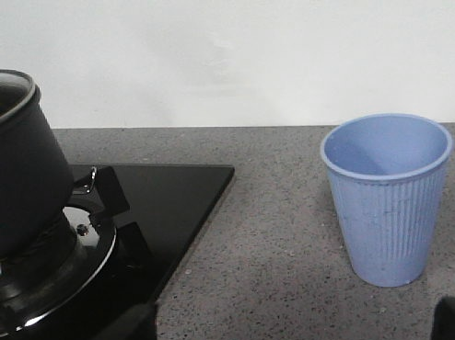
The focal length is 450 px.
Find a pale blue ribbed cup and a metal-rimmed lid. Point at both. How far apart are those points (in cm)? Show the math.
Pale blue ribbed cup: at (385, 160), depth: about 33.5 cm
Metal-rimmed lid: at (17, 85), depth: about 35.3 cm
Difference across the image: about 28.7 cm
Depth difference = 35.3 - 33.5 = 1.8 cm
Straight-line distance = sqrt(difference across the image^2 + depth difference^2) = sqrt(28.7^2 + 1.8^2) = 28.8 cm
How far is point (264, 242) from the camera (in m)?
0.399
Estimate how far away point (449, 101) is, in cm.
50.1
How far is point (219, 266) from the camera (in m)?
0.380
